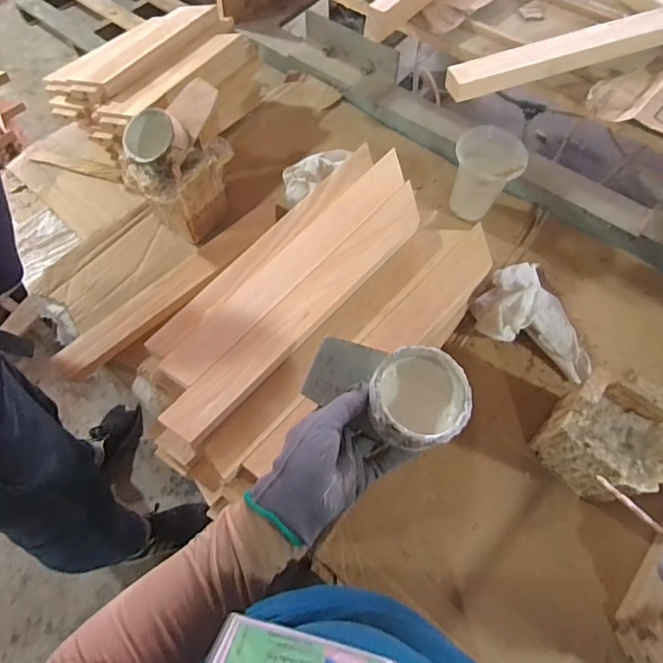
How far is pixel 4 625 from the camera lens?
1313 mm

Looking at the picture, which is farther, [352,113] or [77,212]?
[352,113]

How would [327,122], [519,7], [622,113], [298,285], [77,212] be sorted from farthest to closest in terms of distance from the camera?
[327,122]
[77,212]
[519,7]
[622,113]
[298,285]

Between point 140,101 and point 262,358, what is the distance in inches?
21.61

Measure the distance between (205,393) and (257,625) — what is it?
27.5 cm

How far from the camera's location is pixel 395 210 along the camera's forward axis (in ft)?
2.143

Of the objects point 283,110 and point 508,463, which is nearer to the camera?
point 508,463

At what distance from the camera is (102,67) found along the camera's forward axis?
802 millimetres

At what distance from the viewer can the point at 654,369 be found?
77.1cm

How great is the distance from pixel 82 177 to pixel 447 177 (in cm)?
73.0

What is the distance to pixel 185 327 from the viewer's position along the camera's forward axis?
58.6 cm

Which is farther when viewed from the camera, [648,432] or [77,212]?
[77,212]

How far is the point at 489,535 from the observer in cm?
68.4

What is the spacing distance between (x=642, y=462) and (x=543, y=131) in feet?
5.982

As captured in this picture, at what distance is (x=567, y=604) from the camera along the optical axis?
2.193ft

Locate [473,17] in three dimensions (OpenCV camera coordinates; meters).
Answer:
(0.238, -0.529, 0.753)

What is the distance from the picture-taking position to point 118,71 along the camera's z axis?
2.580ft

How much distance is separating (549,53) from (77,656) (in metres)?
0.868

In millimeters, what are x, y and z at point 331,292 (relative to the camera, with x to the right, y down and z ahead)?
(-1, -52, 586)

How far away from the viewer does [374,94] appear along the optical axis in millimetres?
972

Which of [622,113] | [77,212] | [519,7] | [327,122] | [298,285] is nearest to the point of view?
[298,285]

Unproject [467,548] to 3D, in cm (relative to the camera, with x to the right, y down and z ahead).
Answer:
(17.5, 27.4, 67.8)

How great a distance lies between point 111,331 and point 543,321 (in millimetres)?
673
